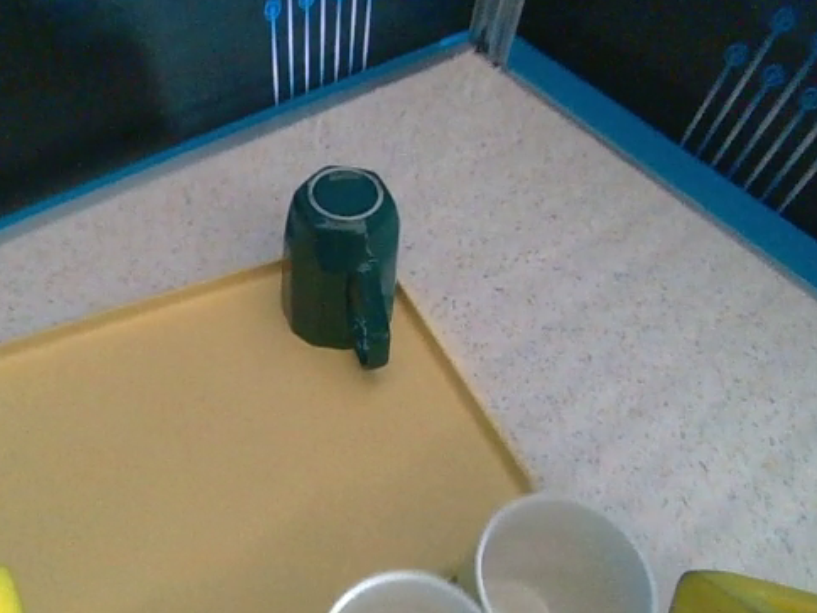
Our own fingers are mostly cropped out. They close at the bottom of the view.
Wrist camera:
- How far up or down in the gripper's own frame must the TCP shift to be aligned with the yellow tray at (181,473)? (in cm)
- Down by 18.1 centimeters
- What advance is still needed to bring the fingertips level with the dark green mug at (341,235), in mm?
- 323 millimeters
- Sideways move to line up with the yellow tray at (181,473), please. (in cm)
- Left by 10.3 centimeters
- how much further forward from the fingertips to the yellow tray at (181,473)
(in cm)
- 27.3 centimeters
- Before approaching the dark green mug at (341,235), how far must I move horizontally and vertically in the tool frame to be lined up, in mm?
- Left by 2 millimeters, down by 40 millimeters
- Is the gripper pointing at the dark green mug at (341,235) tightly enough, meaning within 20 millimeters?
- No
